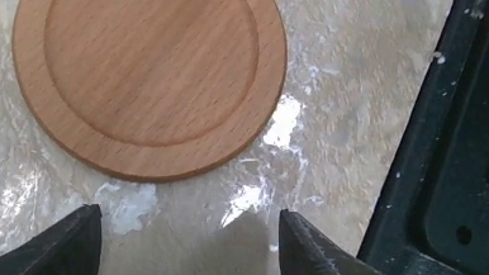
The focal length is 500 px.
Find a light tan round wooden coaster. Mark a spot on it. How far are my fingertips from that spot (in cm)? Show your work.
Where the fingertips would meet: at (188, 223), depth ≈ 14.8 cm
Light tan round wooden coaster: at (150, 42), depth ≈ 16.6 cm
Ahead = object depth − fingertip depth = 16.6 − 14.8 = 1.8 cm
Right of the fingertips ≈ -1.4 cm
Down from the fingertips ≈ -5.8 cm
Straight-line distance = √(ahead² + right² + down²) = √(1.8² + (-1.4)² + (-5.8)²) = 6.2 cm
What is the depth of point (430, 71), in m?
0.186
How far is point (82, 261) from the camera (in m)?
0.127
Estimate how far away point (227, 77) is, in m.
0.170
